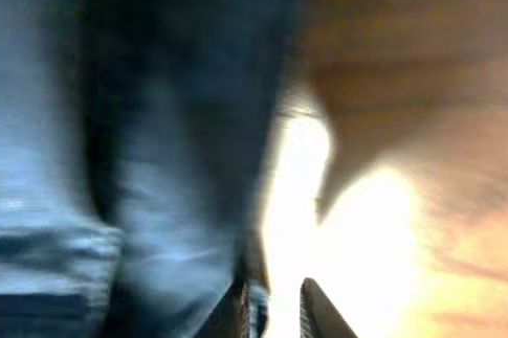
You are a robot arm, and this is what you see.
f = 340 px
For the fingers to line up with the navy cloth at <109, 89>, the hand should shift 3.7 centimeters to the left.
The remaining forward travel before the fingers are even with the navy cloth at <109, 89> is 0.6 centimeters.
